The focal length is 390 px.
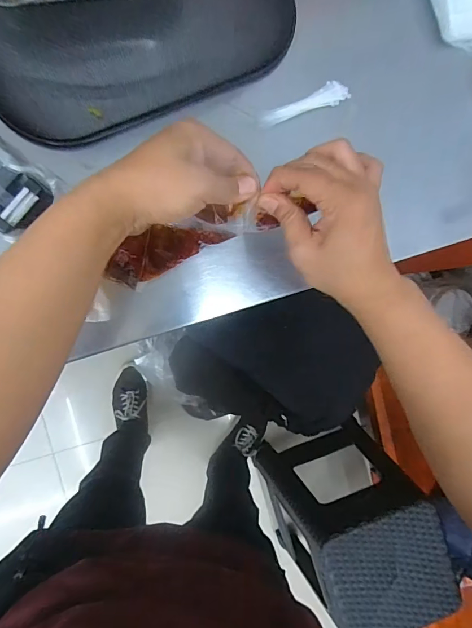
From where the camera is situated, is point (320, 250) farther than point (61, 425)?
No

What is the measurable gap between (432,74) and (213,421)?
1.036m

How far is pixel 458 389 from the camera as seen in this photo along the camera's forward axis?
300mm

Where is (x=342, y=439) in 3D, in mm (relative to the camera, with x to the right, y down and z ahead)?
(304, 360, 1121)

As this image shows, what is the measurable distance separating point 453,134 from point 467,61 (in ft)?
0.253

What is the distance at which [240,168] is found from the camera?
12.62 inches

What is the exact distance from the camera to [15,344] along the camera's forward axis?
0.827ft

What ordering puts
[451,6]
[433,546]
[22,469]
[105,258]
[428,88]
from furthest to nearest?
[22,469] → [433,546] → [428,88] → [451,6] → [105,258]

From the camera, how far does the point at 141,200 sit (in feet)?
0.941

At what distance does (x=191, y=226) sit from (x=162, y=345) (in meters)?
0.842

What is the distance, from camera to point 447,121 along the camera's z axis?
1.612ft

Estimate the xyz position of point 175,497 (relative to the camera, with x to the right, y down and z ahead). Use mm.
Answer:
(-183, 559, 1194)

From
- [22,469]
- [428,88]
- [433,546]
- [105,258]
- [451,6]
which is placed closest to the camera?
[105,258]

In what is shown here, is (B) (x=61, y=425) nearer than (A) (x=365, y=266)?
No

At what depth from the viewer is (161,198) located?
29.0 centimetres

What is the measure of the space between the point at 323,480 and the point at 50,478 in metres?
0.876

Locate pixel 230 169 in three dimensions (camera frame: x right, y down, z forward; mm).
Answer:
(-5, -117, 318)

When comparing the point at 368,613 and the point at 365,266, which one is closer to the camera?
the point at 365,266

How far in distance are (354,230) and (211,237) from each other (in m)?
0.144

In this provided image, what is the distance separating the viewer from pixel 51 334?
0.880 feet

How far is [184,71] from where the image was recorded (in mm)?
402

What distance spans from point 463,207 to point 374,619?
2.819 feet

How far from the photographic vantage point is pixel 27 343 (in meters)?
0.258
